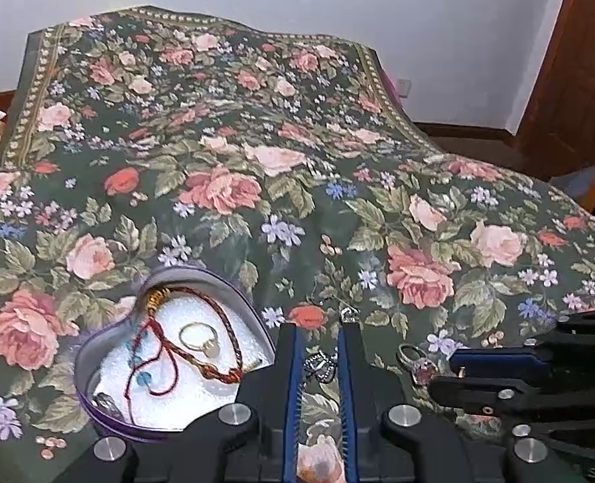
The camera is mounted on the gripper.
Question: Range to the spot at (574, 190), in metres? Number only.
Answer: 1.417

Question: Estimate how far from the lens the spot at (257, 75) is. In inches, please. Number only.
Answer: 27.3

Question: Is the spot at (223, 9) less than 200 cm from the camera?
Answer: yes

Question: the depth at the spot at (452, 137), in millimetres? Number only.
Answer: 2100

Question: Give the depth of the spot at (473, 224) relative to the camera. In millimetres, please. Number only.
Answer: 310

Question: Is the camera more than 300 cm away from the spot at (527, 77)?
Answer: no

